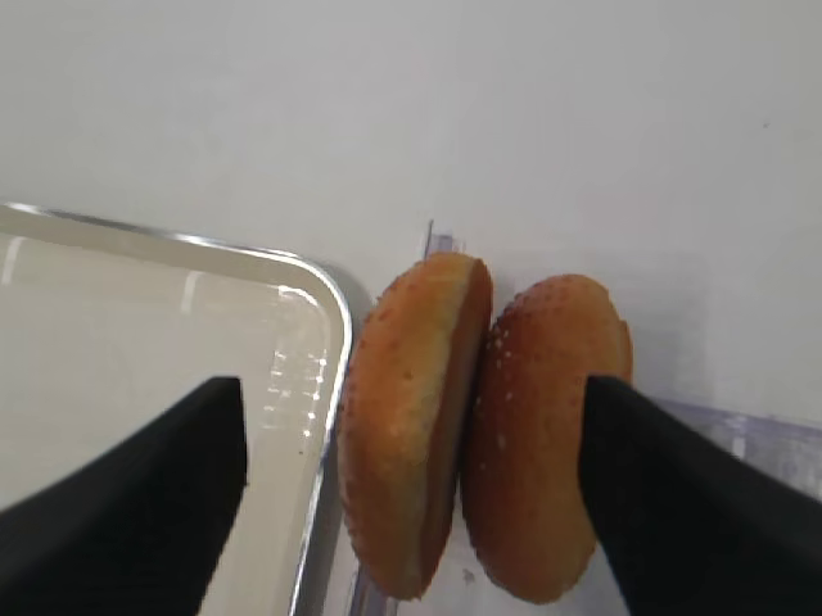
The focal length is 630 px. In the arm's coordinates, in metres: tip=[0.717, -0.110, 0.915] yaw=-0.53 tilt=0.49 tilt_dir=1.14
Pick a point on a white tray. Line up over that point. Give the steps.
White tray: pixel (121, 315)
Spot straight below the gripper: (414, 412)
Offset right in the image ≈ -0.121 m
Offset up in the image ≈ 0.028 m
Image right, in the arm's axes = (cos(yaw), sin(yaw)) = (cos(-0.53), sin(-0.53)) = (0.863, -0.506)
Image up, in the arm's axes = (-sin(yaw), cos(yaw)) = (0.506, 0.863)
Move = offset right × image right + offset up × image up = -0.121 × (0.863, -0.506) + 0.028 × (0.506, 0.863) = (-0.090, 0.085) m
Target = tip + move = (0.717, -0.110) + (-0.090, 0.085) = (0.627, -0.025) m
Distance to move = √((-0.090)² + 0.085²) = 0.124 m
Lined up already (within 0.02 m)? 0.124 ≥ 0.02, so no
